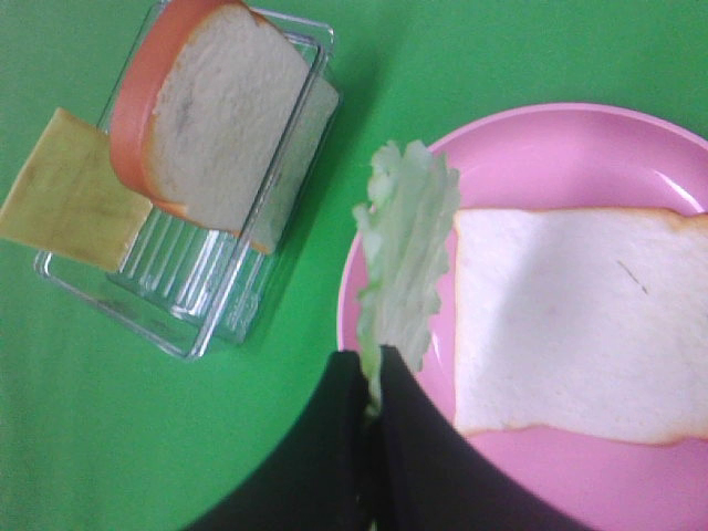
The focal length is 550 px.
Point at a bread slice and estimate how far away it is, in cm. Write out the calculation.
Pixel: (581, 336)
Edges: (581, 209), (581, 433)
Apparent span = 433 - 209 = 224 px
Real span ≈ 10.0 cm
Depth = focal length * real span / apparent span = 550 * 10.0 / 224 = 24.6 cm
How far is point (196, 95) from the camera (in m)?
0.235
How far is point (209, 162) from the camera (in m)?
0.256
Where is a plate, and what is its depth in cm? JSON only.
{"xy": [554, 155], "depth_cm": 28.4}
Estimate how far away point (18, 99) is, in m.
0.459
